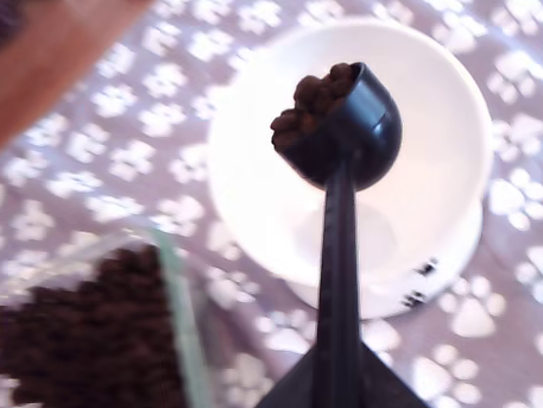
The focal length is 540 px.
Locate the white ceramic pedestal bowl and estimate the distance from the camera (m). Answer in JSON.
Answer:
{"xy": [431, 187], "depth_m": 0.239}

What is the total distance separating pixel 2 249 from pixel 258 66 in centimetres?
23.7

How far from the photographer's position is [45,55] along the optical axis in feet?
1.632

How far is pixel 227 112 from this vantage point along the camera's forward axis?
26.8 centimetres

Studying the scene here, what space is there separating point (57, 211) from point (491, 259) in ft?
0.934

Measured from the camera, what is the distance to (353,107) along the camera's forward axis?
0.184m

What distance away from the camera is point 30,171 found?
41.1cm

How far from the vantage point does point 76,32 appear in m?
0.499

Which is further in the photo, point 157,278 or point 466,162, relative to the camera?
point 157,278

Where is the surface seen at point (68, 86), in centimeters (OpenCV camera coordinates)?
(-16.4, -9.5, 46.5)

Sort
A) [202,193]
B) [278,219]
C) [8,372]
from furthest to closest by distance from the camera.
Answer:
[202,193]
[8,372]
[278,219]

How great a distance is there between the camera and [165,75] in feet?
1.403

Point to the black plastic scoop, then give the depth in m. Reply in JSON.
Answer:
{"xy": [340, 248], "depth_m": 0.128}

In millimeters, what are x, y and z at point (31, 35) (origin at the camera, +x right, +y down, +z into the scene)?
(-214, -151, 521)

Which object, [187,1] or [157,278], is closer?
[157,278]

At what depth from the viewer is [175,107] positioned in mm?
407

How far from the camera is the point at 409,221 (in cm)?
23.6

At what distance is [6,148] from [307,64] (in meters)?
0.276

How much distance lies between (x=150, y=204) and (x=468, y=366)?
22.7 cm
